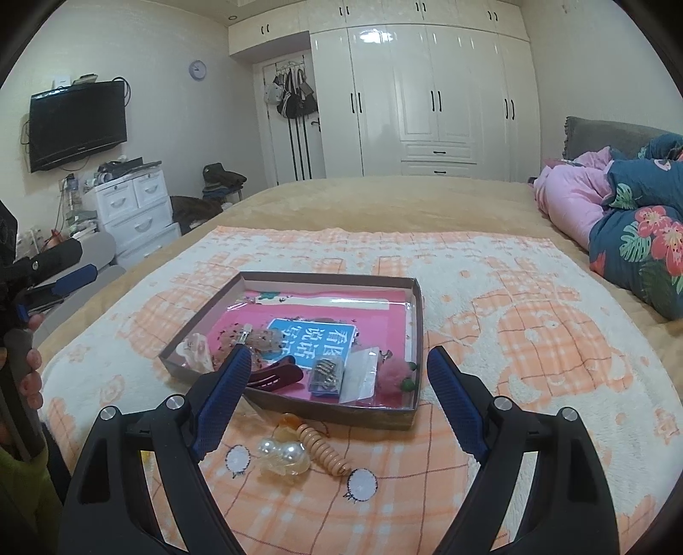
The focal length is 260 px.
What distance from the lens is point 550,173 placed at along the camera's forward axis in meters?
0.630

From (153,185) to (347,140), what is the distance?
1896 mm

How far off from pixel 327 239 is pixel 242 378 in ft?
1.780

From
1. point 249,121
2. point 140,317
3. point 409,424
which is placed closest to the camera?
point 409,424

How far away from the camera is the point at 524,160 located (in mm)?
2021

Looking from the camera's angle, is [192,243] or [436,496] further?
[192,243]

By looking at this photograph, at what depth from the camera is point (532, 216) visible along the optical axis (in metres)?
0.771

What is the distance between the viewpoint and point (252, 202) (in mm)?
1213

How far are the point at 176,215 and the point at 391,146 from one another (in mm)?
2051

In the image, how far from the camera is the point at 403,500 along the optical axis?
5.81 inches

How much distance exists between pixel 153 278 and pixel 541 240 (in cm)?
102.4

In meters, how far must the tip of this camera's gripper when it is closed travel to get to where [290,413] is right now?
0.133

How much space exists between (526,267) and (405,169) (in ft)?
7.557

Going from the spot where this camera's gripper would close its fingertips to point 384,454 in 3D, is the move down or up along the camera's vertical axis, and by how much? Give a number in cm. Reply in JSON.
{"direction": "down", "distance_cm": 11.6}

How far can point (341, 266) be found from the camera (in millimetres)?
505

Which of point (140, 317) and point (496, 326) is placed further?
point (140, 317)

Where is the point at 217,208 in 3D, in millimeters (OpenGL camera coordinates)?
(-888, 533, -1730)

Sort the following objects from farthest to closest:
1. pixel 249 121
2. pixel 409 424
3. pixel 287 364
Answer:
1. pixel 249 121
2. pixel 287 364
3. pixel 409 424

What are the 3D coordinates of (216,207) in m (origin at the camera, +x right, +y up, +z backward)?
(-0.895, 0.536, -1.714)

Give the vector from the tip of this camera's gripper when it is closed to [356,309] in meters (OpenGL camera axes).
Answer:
(0.025, -0.006, -0.258)

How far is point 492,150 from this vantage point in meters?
2.090

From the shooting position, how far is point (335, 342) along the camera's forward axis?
327 millimetres

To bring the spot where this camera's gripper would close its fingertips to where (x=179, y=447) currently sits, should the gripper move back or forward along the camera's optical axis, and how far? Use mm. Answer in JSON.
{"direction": "back", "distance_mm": 80}

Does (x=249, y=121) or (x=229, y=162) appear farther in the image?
(x=249, y=121)

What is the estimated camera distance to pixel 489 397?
72 millimetres

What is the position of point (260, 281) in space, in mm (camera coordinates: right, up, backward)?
(-139, -2, -448)

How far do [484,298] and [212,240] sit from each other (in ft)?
2.395
